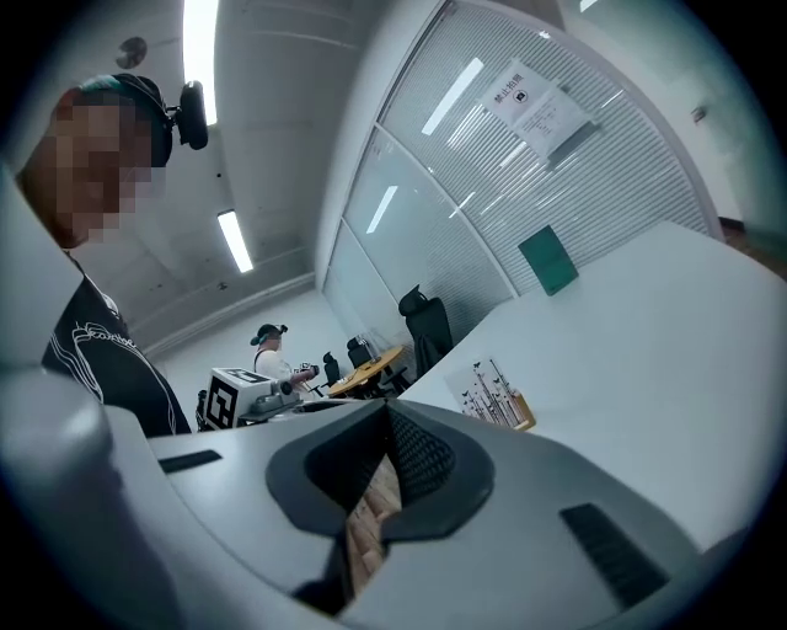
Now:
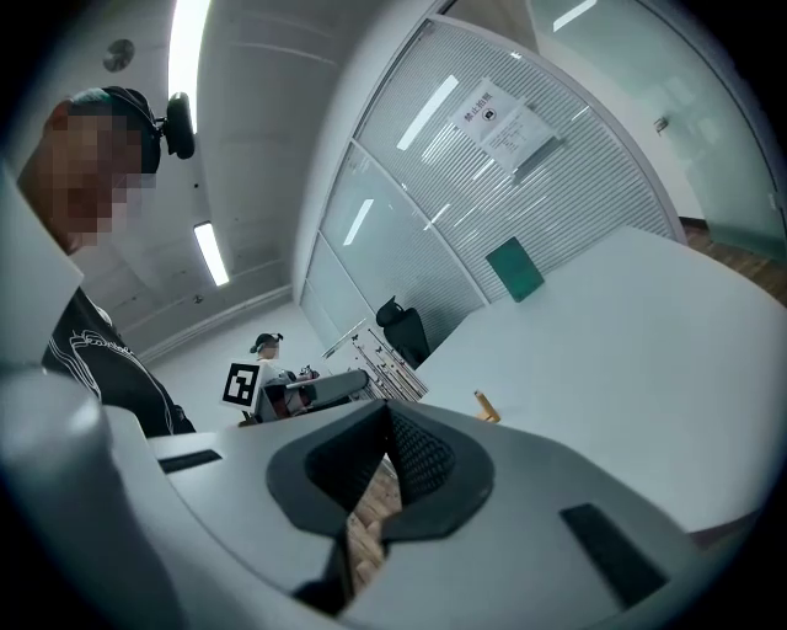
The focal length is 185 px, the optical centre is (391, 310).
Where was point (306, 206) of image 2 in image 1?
[329, 193]
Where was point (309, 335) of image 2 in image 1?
[331, 322]
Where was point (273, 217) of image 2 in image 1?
[296, 205]
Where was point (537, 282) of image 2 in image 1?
[571, 275]
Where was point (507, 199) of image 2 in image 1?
[539, 187]
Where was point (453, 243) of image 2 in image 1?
[482, 230]
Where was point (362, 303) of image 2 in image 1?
[384, 291]
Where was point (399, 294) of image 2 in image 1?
[423, 283]
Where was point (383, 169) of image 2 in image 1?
[408, 153]
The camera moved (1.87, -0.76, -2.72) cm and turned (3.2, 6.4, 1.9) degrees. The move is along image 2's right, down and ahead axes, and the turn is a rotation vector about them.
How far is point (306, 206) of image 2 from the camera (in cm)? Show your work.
In image 1: (329, 193)
Lens distortion: too large to triangulate
Depth ≈ 213.1 cm
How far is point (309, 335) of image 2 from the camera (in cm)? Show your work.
In image 1: (331, 322)
Lens distortion: small
Without the rotation = (331, 322) rotated by (-3.2, -6.4, -1.9) degrees = (307, 336)
Shift in x = 307 - 309 = -2 px, too small to triangulate
Depth ≈ 387.0 cm
